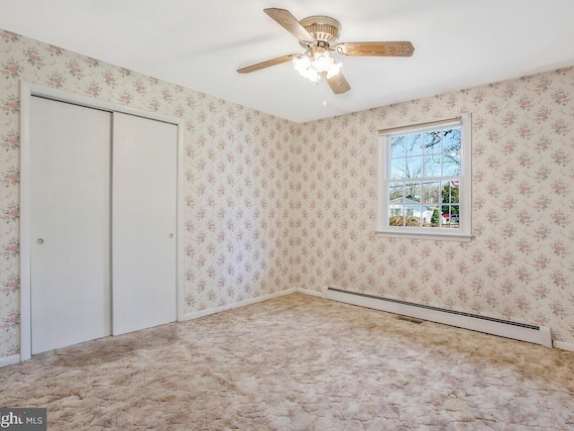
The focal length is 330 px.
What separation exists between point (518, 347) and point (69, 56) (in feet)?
14.5

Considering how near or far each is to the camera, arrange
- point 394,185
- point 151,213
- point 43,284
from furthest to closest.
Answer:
1. point 394,185
2. point 151,213
3. point 43,284

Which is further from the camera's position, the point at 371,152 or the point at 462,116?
the point at 371,152

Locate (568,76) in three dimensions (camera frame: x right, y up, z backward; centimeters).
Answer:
(238, 118, -274)

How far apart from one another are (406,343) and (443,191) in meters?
1.66

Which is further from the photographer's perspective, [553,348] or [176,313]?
[176,313]

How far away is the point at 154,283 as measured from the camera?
132 inches

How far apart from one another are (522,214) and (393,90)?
1.70 meters

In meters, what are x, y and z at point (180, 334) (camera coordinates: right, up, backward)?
(-0.98, -1.10, -3.12)

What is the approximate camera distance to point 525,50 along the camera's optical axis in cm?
251

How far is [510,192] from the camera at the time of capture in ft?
9.95

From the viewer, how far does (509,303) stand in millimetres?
3041

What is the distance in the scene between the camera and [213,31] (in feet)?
7.82

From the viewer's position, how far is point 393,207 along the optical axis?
395 cm

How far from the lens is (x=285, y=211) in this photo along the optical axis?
15.3ft

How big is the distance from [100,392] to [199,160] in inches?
89.7

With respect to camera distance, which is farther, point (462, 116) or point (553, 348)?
point (462, 116)

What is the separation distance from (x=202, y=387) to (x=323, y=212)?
2764 mm

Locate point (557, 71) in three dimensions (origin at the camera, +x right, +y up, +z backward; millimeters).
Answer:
(2330, 1243, -2796)

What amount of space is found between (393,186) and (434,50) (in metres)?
1.66

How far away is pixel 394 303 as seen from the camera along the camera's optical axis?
3673 mm

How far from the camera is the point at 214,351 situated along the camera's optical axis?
108 inches

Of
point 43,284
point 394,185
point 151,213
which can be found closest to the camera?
point 43,284
